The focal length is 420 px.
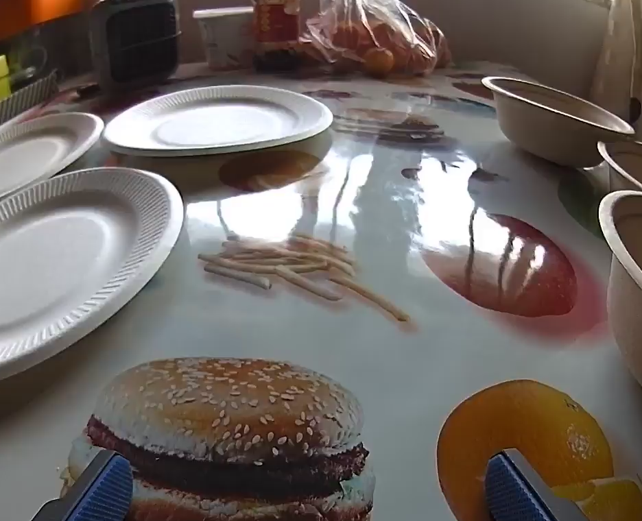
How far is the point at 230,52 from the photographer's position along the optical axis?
1.754 feet

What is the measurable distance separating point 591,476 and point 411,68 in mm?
524

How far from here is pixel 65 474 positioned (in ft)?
0.328

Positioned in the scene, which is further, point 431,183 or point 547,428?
point 431,183

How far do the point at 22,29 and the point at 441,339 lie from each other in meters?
0.819

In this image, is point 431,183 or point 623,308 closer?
point 623,308

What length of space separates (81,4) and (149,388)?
874mm

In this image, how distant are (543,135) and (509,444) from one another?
9.36 inches

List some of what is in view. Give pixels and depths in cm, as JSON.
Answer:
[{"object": "table", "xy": [376, 224], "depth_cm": 21.0}]

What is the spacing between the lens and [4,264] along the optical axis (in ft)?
0.609

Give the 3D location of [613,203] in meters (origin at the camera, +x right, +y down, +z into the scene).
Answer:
(0.116, -0.028, 0.139)

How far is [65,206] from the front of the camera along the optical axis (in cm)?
22.8

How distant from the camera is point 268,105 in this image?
1.165 feet

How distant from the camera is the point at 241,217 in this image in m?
0.214

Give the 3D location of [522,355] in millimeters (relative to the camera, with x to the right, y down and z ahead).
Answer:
(76, 33, 142)

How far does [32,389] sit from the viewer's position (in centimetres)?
12.5

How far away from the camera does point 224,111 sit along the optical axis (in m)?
0.349

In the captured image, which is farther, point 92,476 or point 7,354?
point 7,354
